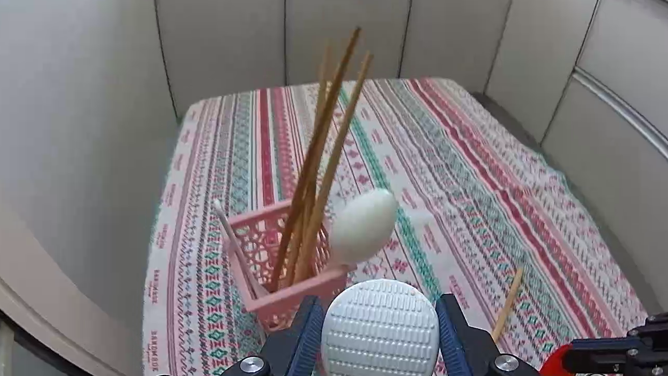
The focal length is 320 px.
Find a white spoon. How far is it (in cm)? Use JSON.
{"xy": [364, 225], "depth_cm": 19.2}
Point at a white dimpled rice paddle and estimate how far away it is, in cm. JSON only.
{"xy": [378, 354], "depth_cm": 10.1}
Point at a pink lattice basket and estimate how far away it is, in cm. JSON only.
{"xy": [267, 251], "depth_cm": 25.6}
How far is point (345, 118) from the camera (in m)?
0.21
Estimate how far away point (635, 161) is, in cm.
64.8
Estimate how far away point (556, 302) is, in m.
0.32
